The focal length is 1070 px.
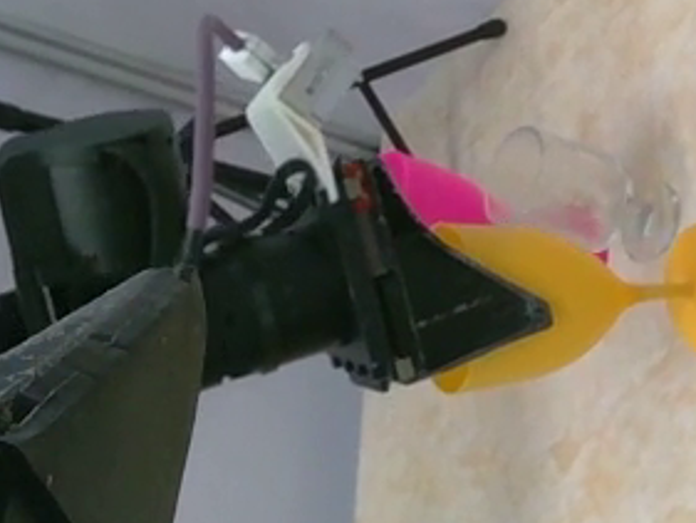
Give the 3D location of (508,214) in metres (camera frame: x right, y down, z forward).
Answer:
(0.109, -0.032, 0.713)

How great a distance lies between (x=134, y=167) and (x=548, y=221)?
36.0 cm

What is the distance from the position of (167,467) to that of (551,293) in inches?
15.93

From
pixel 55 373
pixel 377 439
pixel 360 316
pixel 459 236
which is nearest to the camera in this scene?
pixel 55 373

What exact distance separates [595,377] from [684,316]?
11.8cm

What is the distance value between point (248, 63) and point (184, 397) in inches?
13.34

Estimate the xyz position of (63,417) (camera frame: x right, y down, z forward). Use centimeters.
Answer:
(-2.6, 1.4, 10.4)

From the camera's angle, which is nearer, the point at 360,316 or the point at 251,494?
the point at 360,316

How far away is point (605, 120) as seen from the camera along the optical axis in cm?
79.7

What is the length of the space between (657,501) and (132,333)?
58.0cm

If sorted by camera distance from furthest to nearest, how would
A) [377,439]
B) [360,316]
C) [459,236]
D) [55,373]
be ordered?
[377,439] > [459,236] > [360,316] > [55,373]

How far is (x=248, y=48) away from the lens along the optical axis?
1.532ft

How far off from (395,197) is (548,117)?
1.434 feet

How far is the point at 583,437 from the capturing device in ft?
2.397

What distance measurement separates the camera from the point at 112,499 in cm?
11.9

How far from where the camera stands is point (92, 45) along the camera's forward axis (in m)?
1.120

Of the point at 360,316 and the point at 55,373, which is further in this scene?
the point at 360,316

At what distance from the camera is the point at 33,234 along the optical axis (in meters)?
0.422

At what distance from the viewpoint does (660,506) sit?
64.2 centimetres

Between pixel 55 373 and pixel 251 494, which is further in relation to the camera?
pixel 251 494

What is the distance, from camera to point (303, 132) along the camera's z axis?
46.2 cm

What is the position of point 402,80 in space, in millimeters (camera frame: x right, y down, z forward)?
(60, -194, 1139)

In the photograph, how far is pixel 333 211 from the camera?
0.460m
